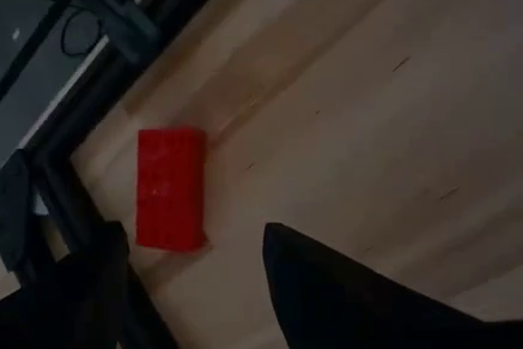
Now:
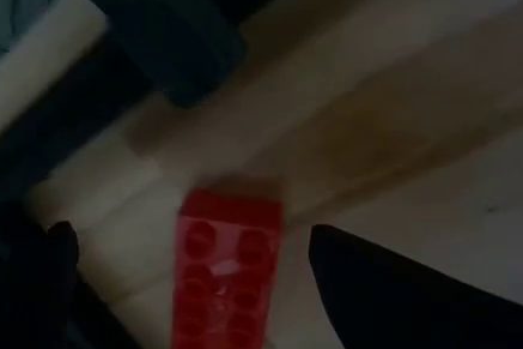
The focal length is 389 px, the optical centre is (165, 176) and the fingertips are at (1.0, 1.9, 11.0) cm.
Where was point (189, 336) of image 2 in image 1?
[146, 206]
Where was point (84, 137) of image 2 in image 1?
[104, 113]
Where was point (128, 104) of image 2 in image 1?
[126, 88]
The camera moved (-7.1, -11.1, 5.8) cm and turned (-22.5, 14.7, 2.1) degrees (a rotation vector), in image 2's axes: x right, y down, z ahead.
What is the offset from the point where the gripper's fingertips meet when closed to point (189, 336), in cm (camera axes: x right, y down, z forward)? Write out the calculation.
Match in image 1: (146, 206)
Lens distortion: small
Without the rotation = (146, 206) rotated by (22.5, -14.7, -2.1) degrees = (36, 48)
Disparity in y = 48 - 336 = -288 px
Pixels from centre = 48 - 176 = -128 px
Depth = (focal length · move down - pixels from centre · move ahead) / disparity = (389 · (-11.1) - (-128) · 5.8) / (-288) = (-4317.9 - (-742.4)) / (-288) = -3575.5 / (-288) = 12.4 cm
Right of the camera = (x - centre x) · depth / focal length = (189 - 165) · 12.4 / 389 = 0.8 cm
Down from the camera = (y - centre y) · depth / focal length = (336 - 176) · 12.4 / 389 = 5.1 cm
Offset = (right, down, depth) - fingertips = (0.8, 5.1, 12.4) - (1.0, 1.9, 11.0) = (-0.2, 3.2, 1.4) cm
Would closing now pinch that exact spot? no
